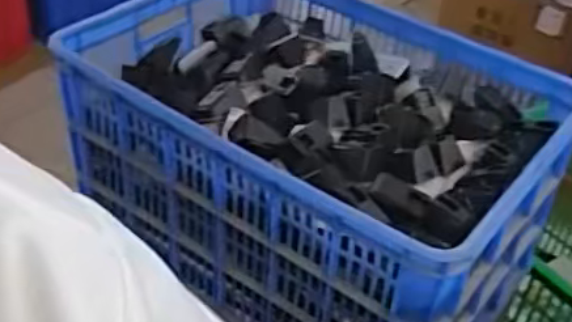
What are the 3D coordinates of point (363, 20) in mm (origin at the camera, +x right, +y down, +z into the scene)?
(114, -206, 1080)

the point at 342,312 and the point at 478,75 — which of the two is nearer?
the point at 342,312

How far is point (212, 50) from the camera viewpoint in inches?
41.68

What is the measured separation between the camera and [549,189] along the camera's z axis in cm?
94.9

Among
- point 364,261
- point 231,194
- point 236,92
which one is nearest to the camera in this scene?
point 364,261

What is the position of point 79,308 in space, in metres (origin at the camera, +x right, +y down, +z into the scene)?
(-0.055, 0.039, 0.200)

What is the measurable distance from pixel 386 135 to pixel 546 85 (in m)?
0.227

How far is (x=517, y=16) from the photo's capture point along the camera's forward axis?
6.834ft

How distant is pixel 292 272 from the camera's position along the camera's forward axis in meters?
0.835

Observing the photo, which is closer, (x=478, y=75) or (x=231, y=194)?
(x=231, y=194)

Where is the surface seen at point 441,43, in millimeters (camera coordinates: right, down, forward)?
(218, -163, 1017)

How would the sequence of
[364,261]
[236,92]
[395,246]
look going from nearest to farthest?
[395,246] < [364,261] < [236,92]

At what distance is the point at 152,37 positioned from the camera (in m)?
1.087

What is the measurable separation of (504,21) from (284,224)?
1.510 m

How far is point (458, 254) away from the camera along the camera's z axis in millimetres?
668

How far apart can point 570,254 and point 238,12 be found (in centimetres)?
93.8

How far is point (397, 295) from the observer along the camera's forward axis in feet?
2.403

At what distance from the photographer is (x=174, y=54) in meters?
1.071

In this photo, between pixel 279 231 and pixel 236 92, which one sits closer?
pixel 279 231

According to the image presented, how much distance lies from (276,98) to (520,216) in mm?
342

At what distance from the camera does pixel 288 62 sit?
1061mm

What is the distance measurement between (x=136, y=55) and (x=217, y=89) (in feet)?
0.623

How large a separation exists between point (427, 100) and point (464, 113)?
2.10 inches
